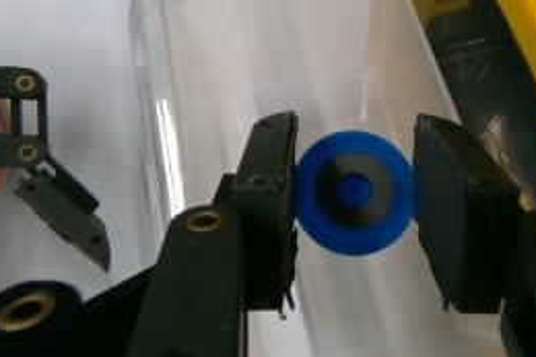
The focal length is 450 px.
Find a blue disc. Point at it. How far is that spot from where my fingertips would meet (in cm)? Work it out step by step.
Where the fingertips would meet: at (345, 141), depth ≈ 11.2 cm
Blue disc: at (355, 182), depth ≈ 8.8 cm
Ahead = object depth − fingertip depth = 8.8 − 11.2 = -2.4 cm
Right of the fingertips ≈ 0.0 cm
Down from the fingertips ≈ 0.7 cm
Distance = √(ahead² + right² + down²) = √((-2.4)² + 0.0² + 0.7²) = 2.5 cm
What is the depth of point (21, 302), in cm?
5.4
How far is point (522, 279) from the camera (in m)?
0.07
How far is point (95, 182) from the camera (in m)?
0.22
